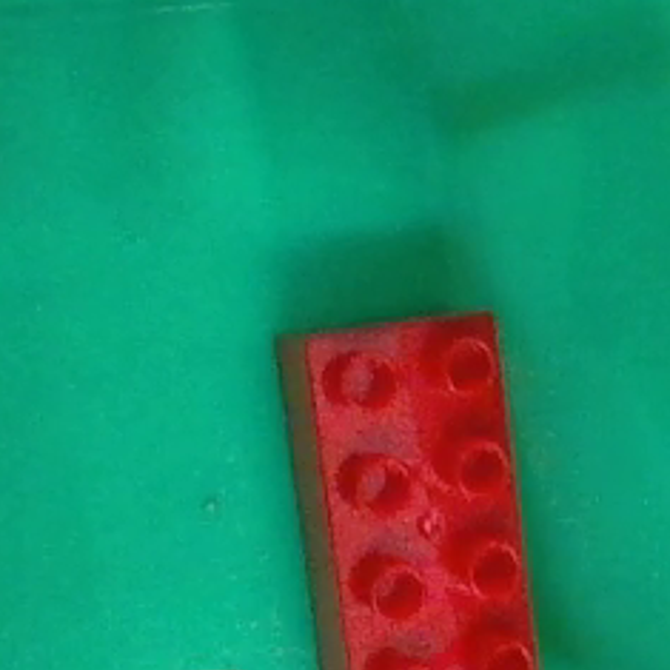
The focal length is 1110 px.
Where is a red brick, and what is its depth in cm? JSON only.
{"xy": [414, 526], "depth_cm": 17.2}
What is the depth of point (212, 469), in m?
0.179
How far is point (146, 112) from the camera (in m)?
0.174
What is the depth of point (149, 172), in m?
0.175
